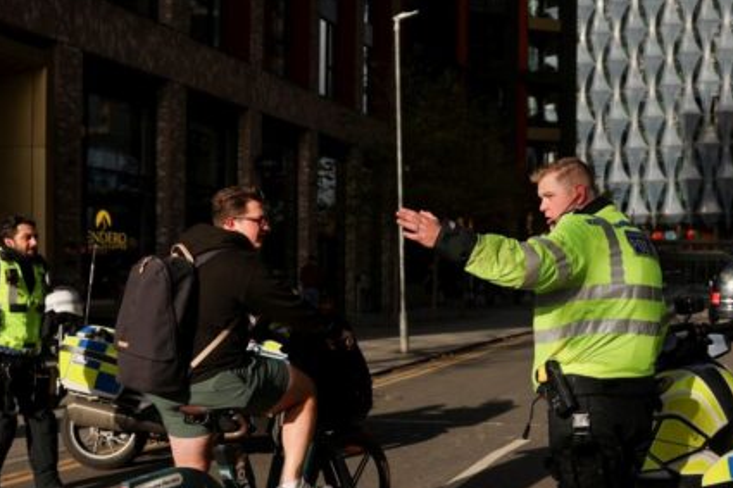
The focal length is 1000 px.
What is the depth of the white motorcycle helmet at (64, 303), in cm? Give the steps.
Opposite edges: (44, 304), (83, 304)
Real size: about 30.0 cm
Apparent size = 83 - 44 = 39 px
Depth = focal length * real size / apparent size = 1000 * 30.0 / 39 = 769.2 cm
